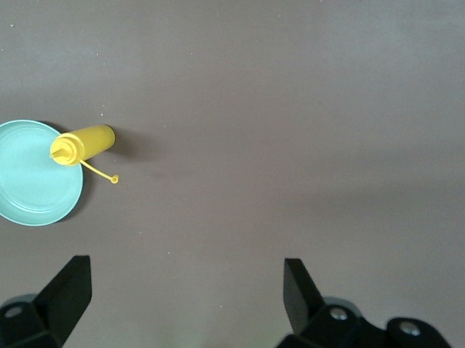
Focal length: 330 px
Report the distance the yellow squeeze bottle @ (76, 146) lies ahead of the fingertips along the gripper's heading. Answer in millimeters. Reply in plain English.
For the fingertips to be even with the yellow squeeze bottle @ (76, 146), the arm must advance 308 mm.
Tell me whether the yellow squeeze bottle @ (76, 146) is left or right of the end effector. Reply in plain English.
To bring the tool in line with the yellow squeeze bottle @ (76, 146), nudge it left.
